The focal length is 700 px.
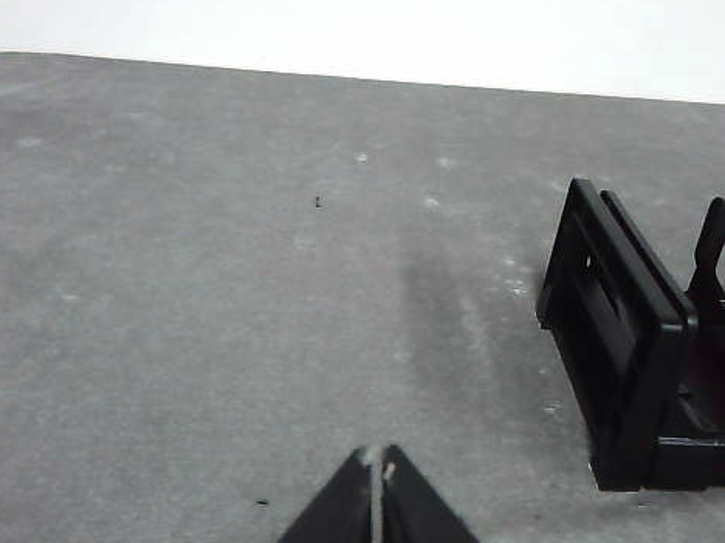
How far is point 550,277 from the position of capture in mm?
352

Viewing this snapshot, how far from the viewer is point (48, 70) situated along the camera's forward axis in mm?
663

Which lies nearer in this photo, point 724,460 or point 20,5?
point 724,460

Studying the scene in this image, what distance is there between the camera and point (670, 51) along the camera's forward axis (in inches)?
27.10

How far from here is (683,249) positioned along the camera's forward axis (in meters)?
0.445

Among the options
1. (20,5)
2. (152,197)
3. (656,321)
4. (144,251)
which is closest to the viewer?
(656,321)

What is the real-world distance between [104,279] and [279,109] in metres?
0.289

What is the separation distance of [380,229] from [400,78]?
0.315 meters

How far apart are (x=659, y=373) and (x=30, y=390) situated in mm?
249

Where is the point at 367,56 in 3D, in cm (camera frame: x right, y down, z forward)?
(0.5, -21.0, 69.7)

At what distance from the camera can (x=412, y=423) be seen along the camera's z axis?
0.293 meters

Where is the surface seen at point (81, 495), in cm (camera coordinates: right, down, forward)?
(-10.1, 8.1, 25.3)

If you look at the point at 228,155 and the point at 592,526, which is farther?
the point at 228,155

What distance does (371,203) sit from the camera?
47.2cm

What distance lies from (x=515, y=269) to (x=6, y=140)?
37.5 cm

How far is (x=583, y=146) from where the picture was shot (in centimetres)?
58.7

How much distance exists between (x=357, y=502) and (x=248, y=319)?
0.257m

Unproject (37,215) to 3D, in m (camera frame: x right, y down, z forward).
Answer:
(-0.194, -0.033, 0.428)

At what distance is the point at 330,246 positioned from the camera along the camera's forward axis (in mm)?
419

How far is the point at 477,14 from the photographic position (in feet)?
2.213

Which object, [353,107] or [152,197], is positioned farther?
[353,107]

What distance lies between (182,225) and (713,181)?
1.299ft

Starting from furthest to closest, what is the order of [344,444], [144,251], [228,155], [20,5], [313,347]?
[20,5]
[228,155]
[144,251]
[313,347]
[344,444]
